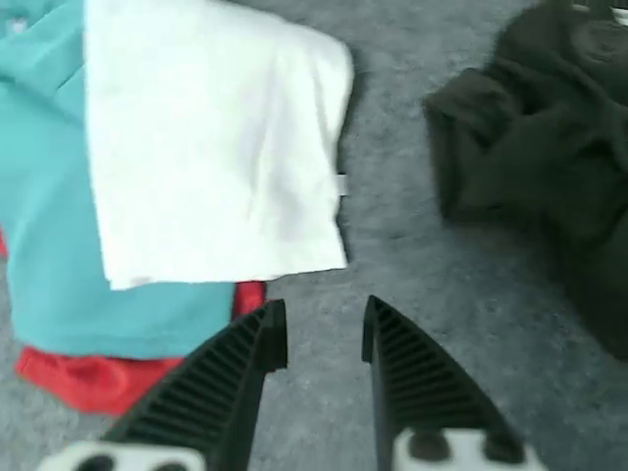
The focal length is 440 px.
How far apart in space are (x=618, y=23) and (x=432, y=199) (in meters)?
0.141

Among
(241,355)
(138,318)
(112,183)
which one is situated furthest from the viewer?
(138,318)

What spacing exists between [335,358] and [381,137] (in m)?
0.144

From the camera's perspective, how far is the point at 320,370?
0.275 metres

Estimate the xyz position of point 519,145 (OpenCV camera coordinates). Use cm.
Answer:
(11.6, -5.0, 24.8)

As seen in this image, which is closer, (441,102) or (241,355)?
(241,355)

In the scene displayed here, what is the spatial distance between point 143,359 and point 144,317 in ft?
0.116

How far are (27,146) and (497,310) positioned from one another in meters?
0.280

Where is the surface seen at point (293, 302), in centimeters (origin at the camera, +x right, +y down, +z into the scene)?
(-1.2, 4.2, 28.2)

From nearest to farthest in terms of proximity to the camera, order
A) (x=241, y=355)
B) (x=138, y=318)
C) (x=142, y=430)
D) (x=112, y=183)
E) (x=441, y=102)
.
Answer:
(x=142, y=430)
(x=241, y=355)
(x=112, y=183)
(x=138, y=318)
(x=441, y=102)

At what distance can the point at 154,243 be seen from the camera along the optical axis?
0.233m

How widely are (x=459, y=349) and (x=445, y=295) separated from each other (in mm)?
33

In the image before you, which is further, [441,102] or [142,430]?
[441,102]

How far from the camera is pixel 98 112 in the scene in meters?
0.221

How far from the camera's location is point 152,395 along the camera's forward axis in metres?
0.091

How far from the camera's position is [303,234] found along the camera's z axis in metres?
0.263

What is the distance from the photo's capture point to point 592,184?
235mm

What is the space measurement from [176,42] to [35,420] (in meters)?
0.254

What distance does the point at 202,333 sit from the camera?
0.262 m

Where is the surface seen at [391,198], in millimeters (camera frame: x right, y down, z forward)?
(50, -24, 283)

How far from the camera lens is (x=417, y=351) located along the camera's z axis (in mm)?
105

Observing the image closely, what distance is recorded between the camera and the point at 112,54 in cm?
22.3

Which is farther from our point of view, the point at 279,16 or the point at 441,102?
the point at 279,16
